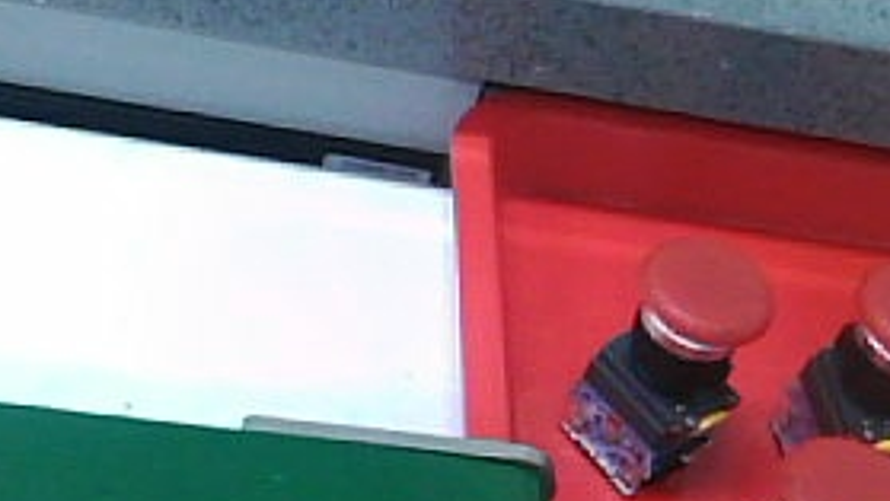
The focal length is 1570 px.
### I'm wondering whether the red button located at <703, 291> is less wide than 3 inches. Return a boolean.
True

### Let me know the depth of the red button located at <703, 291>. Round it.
I'd say 17 inches.

